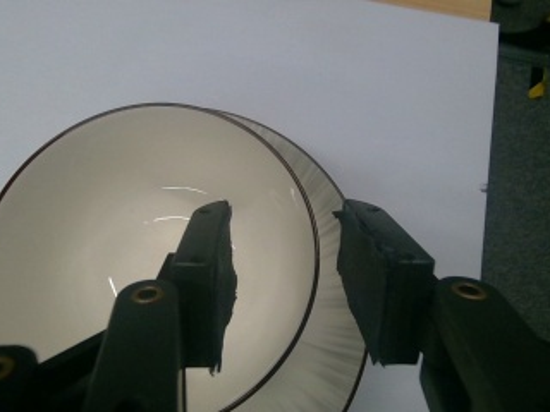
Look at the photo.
| the bowl seen at (148, 258) distance from lens (inches) | 7.1 |
| the plate seen at (337, 342) depth estimate (inches) | 6.1 |
| distance from camera to the spot at (389, 318) (inches) | 3.0 |
| straight-line distance the plate seen at (337, 342) to the bowl seen at (148, 258) (inches) | 3.8 |
| sensor-to-spot at (513, 333) distance (inches) | 2.4 |
| point-to-point distance the spot at (513, 333)–the spot at (167, 18) (inches) | 10.6 |
| depth order the spot at (378, 248) vs the spot at (459, 69) - farther | spot at (459, 69) |
| true distance the spot at (378, 248) to the spot at (389, 318) (inches) | 0.6 |
